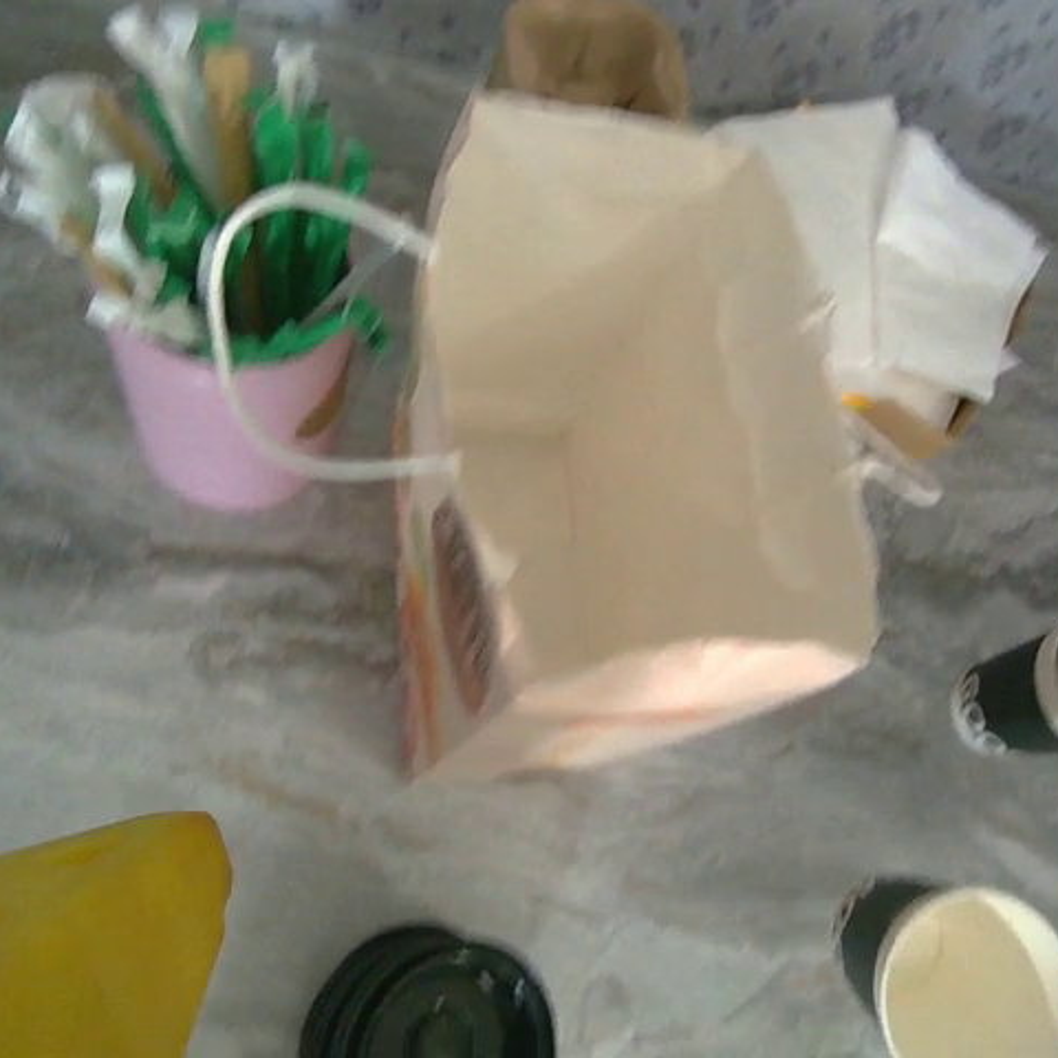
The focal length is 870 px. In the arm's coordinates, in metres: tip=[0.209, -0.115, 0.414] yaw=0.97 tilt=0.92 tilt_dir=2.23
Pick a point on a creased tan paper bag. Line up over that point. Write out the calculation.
Creased tan paper bag: pixel (631, 441)
Going straight down, the gripper lands at: (352, 894)
Error right in the image ~ 0.101 m
Error up in the image ~ 0.217 m
Image right, in the arm's axes = (cos(yaw), sin(yaw)) = (cos(0.97), sin(0.97)) = (0.565, 0.825)
Image up, in the arm's axes = (-sin(yaw), cos(yaw)) = (-0.825, 0.565)
Move = error right * image right + error up * image up = 0.101 * (0.565, 0.825) + 0.217 * (-0.825, 0.565) = (-0.122, 0.206) m
Goal = tip + move = (0.209, -0.115) + (-0.122, 0.206) = (0.087, 0.091) m
Distance to move = sqrt((-0.122)**2 + 0.206**2) = 0.239 m
Lined up before the move (within 0.02 m)? 0.239 >= 0.02, so no
